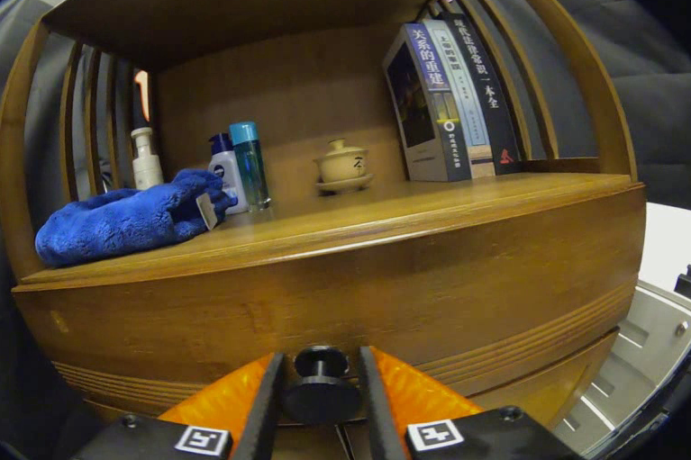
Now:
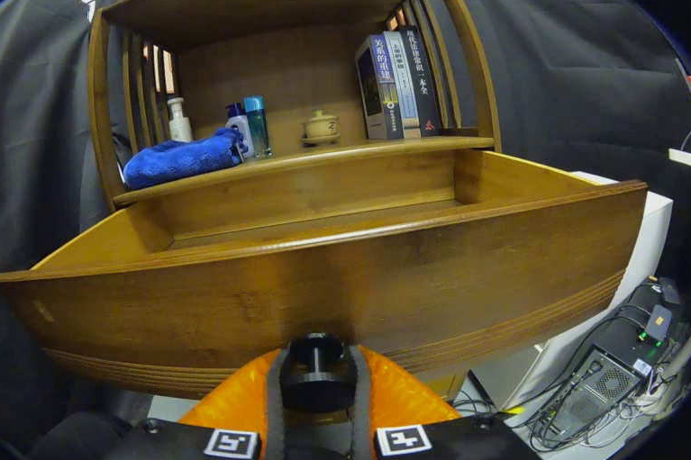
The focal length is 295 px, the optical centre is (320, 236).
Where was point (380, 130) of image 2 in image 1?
[433, 166]
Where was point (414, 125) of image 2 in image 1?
[486, 157]
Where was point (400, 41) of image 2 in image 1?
[448, 33]
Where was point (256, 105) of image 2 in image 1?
[246, 135]
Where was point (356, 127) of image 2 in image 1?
[391, 165]
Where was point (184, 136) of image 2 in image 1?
[150, 182]
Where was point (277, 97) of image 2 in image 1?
[280, 125]
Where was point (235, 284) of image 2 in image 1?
moved
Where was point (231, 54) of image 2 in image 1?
[221, 70]
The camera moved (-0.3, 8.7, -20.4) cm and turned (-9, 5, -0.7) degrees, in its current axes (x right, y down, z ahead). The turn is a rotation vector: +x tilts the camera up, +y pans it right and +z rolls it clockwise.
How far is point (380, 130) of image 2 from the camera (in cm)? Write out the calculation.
Match in image 1: (433, 166)
Lens distortion: too large to triangulate
Depth by eye ~ 55.6 cm
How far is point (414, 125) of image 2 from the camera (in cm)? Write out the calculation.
Match in image 1: (486, 157)
Lens distortion: too large to triangulate
Depth by eye ~ 50.7 cm
